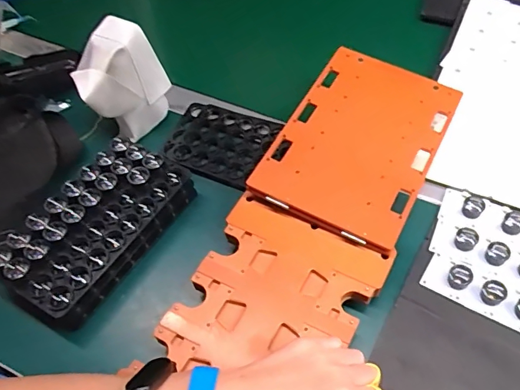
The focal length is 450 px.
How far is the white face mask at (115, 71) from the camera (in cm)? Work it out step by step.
Opposite edges: (88, 38), (166, 116)
Real size ≈ 12.9 cm
Size in the image = √((166 - 88)² + (116 - 38)²) = 110 px
Distance = focal length · real size / size in the image = 450 · 12.9 / 110 = 52.8 cm
